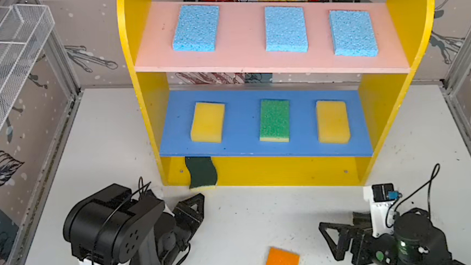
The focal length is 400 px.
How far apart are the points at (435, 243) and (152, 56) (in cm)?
55.0
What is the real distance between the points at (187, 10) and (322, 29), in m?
0.266
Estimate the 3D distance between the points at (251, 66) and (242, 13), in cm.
14.7
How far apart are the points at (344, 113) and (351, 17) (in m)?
0.261
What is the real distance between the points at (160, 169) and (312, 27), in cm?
48.7
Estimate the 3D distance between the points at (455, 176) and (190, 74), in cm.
81.0
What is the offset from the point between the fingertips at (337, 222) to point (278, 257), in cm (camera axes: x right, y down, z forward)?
-11.0, 9.9, 8.5
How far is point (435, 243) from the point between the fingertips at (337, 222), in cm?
23.8
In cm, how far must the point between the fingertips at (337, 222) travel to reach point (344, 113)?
27.9
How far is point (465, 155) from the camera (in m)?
1.072
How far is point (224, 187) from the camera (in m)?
0.988
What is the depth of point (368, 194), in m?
0.712
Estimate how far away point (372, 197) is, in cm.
70.8
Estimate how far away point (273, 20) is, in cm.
76.5
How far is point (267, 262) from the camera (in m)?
0.870
